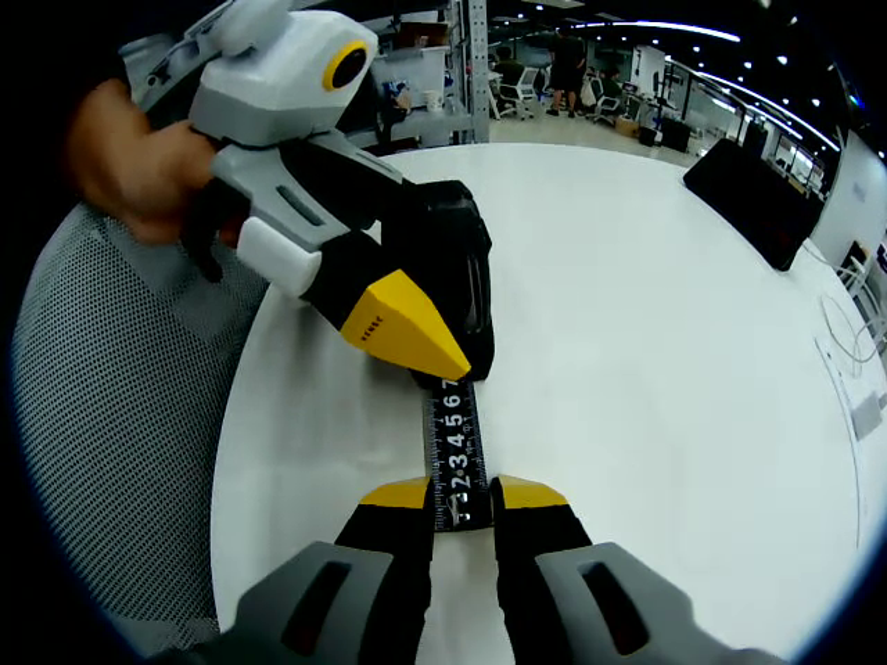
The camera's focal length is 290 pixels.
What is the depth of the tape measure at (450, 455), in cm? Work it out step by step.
Actual span ≈ 2.4 cm
Endpoints: (425, 459), (482, 451)
Apparent span = √((482 − 425)² + (459 − 451)²) = 58 px
Distance from the camera = focal length × actual span / apparent span = 290 × 2.4 / 58 = 12.0 cm
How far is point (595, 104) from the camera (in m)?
3.158
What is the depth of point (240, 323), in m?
0.203
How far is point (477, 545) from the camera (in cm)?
10.6
